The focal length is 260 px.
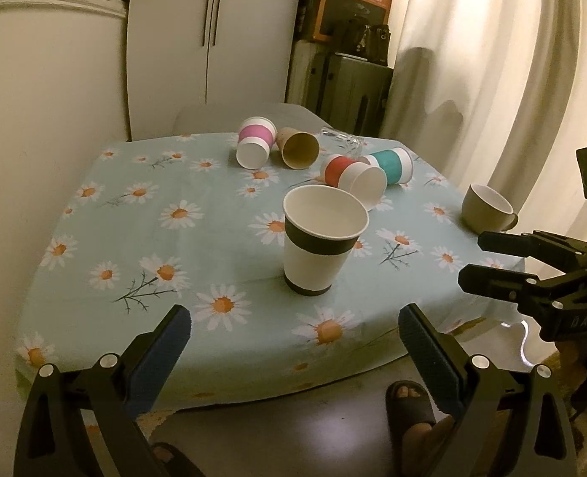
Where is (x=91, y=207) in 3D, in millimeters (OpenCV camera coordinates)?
(-310, -47, 309)

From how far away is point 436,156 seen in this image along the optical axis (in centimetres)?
101.5

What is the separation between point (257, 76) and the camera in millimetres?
1346

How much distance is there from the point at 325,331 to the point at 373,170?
9.03 inches

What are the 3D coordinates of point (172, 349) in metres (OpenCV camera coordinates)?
(-0.048, 0.044, 0.088)

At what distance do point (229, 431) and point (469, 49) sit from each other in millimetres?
1510

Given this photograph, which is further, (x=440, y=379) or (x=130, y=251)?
(x=130, y=251)

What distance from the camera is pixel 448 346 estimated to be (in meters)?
0.074

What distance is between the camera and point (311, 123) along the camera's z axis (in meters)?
0.812

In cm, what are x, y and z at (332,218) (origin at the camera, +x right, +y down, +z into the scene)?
(3.3, -1.7, 22.0)

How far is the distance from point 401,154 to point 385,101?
3.107 ft

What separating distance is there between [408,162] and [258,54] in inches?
52.24

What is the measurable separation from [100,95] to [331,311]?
1355 mm

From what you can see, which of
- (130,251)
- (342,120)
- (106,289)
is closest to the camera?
(106,289)

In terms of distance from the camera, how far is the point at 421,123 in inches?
38.56

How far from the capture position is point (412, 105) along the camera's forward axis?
992mm

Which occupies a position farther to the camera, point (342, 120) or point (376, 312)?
point (342, 120)

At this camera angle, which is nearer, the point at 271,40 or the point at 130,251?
the point at 130,251

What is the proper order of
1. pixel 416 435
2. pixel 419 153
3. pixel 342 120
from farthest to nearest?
pixel 342 120 > pixel 419 153 > pixel 416 435

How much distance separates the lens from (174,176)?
393 mm

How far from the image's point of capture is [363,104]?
44.94 inches

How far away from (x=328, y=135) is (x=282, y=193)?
0.154 meters

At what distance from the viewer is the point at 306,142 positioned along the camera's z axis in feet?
1.446
